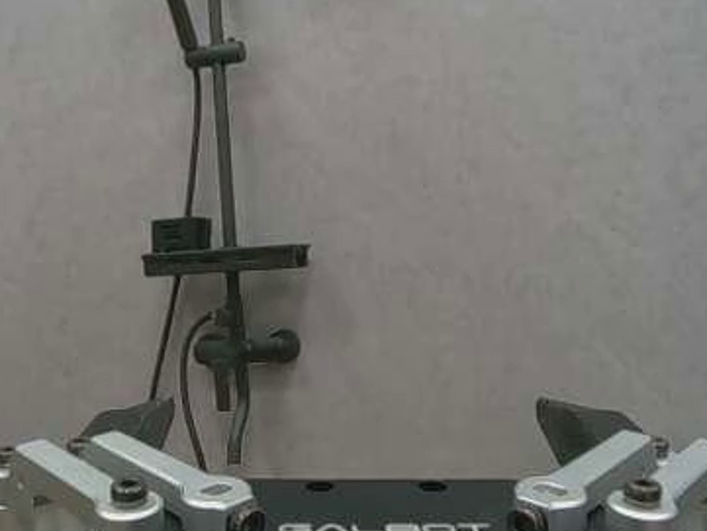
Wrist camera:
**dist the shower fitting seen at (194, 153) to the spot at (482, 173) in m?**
Approximately 0.52 m.

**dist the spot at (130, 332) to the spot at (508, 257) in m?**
Approximately 0.72 m.

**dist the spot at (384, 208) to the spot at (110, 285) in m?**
Approximately 0.55 m.

